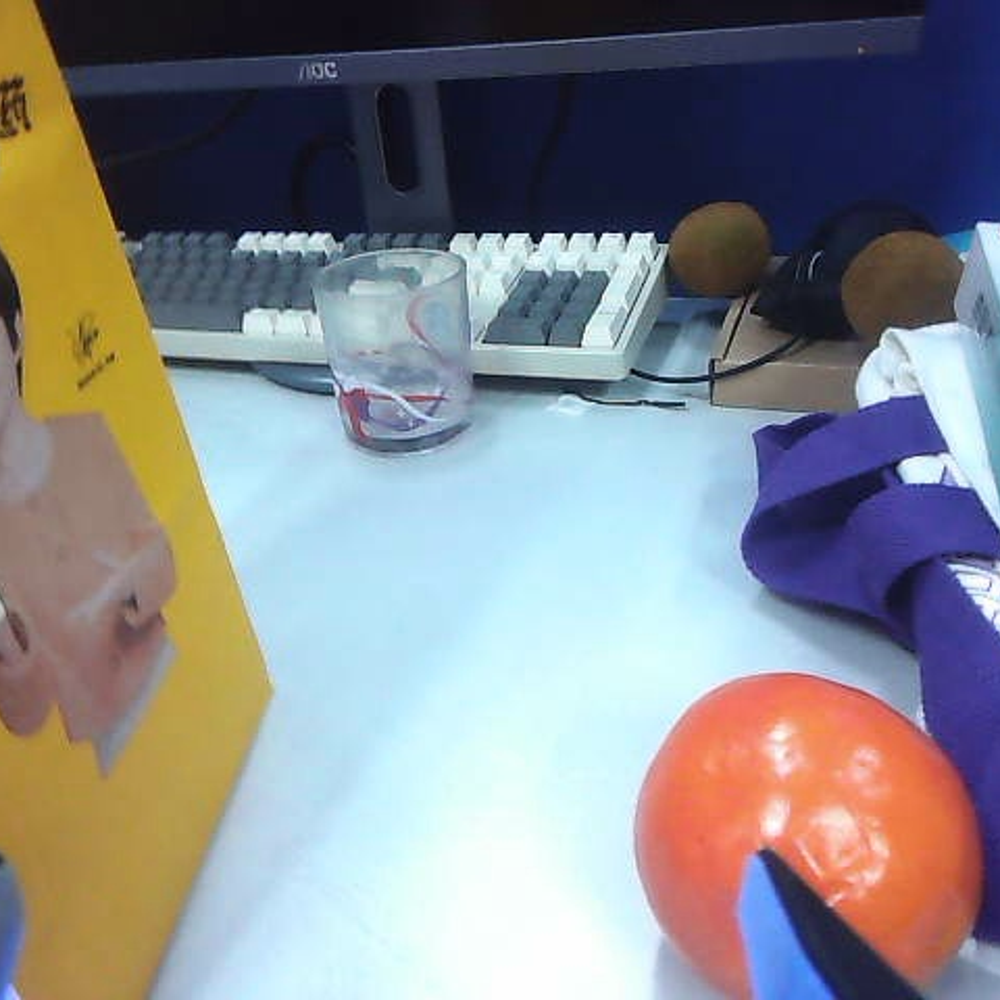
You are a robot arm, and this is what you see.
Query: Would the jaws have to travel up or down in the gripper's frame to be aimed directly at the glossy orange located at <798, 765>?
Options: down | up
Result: down
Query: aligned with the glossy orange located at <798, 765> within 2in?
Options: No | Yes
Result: No
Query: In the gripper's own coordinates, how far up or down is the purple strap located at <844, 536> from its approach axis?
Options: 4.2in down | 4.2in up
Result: 4.2in down
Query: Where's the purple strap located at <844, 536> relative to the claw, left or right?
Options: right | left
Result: right
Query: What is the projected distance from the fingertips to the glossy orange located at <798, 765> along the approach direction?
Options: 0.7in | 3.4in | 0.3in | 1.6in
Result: 3.4in
